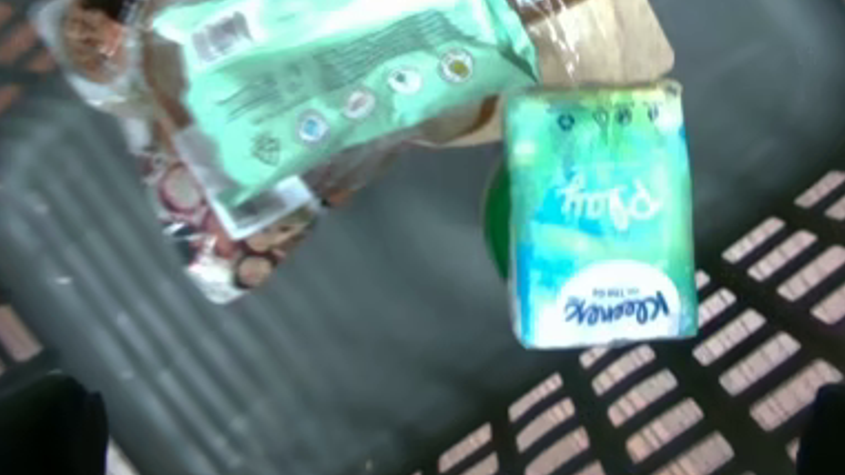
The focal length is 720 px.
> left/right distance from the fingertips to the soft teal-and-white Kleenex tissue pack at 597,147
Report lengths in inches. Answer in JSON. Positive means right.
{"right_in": 1.8}
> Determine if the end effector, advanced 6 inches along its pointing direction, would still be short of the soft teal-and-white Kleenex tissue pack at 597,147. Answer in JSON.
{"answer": false}
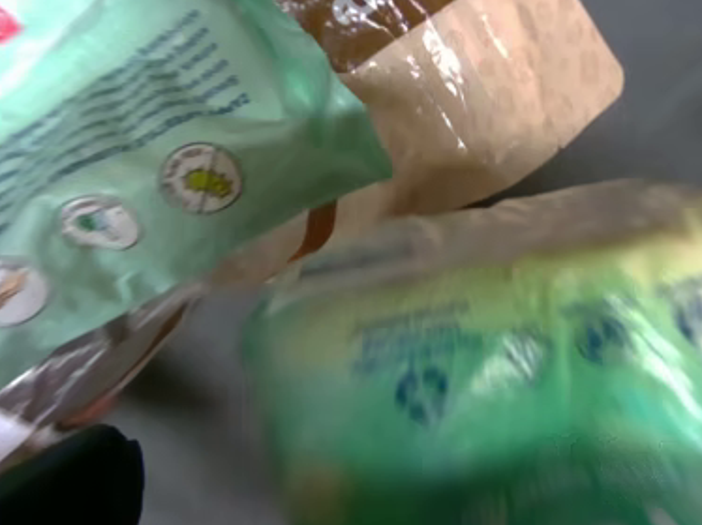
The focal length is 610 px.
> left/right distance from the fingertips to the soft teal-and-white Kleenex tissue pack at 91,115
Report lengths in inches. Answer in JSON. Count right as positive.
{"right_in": -2.1}
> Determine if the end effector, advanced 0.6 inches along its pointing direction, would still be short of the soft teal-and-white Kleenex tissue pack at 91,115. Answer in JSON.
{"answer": true}
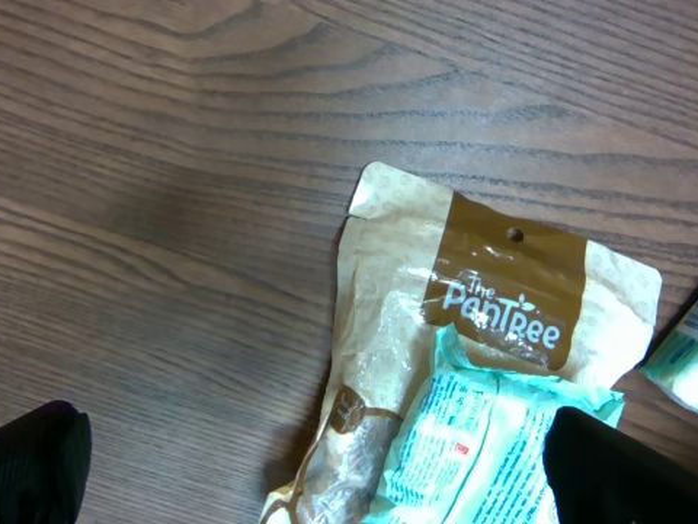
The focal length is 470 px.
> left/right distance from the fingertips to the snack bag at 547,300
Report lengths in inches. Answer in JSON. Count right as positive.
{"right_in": 4.2}
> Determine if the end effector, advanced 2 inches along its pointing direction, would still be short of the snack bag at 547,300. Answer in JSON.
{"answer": true}
